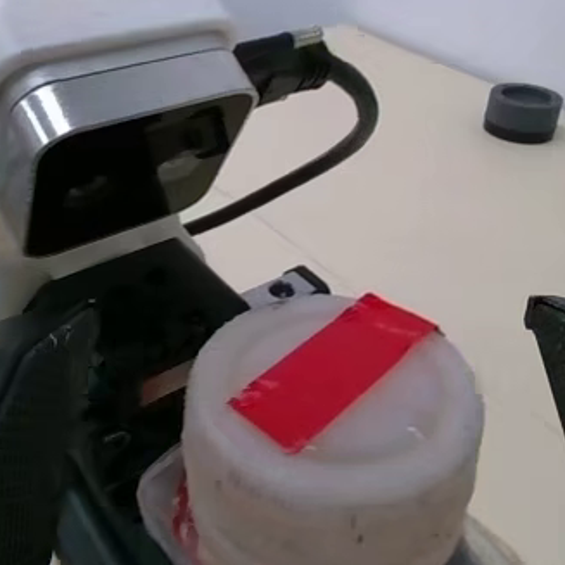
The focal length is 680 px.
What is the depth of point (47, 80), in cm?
10.2
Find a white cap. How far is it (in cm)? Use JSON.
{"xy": [341, 524], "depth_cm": 7.9}
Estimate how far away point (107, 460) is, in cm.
12.5
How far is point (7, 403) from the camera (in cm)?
7.0
